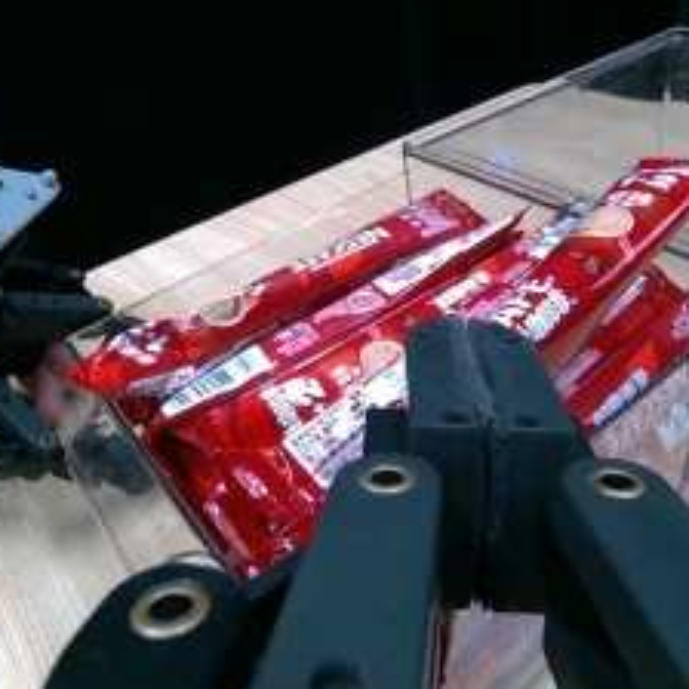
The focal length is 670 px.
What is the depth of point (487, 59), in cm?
132.5
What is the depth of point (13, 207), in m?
0.244
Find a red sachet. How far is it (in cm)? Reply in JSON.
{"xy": [176, 342], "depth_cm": 19.5}
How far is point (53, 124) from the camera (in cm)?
93.9
